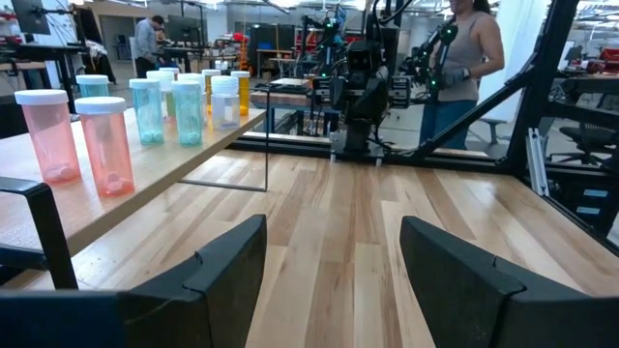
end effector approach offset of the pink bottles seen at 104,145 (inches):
4
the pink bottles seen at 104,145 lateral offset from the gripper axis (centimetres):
14 left
